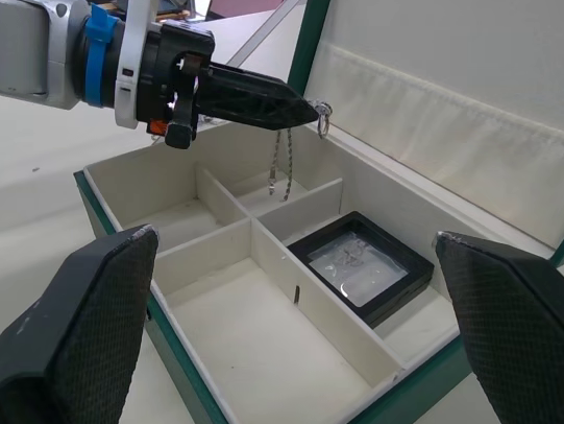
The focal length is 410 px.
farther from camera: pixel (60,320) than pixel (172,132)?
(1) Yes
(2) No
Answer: 2
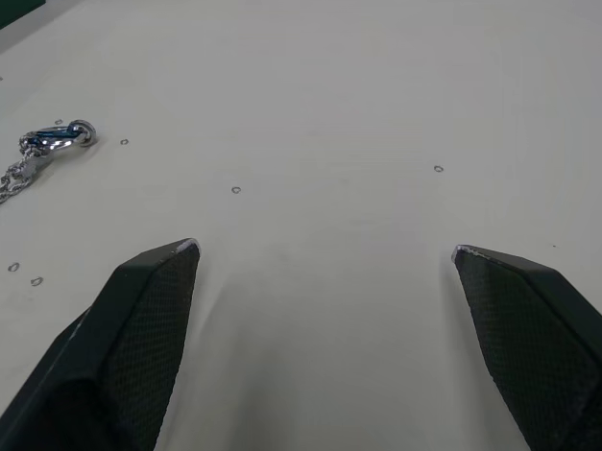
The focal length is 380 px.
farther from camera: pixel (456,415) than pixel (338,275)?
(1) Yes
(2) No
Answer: 2
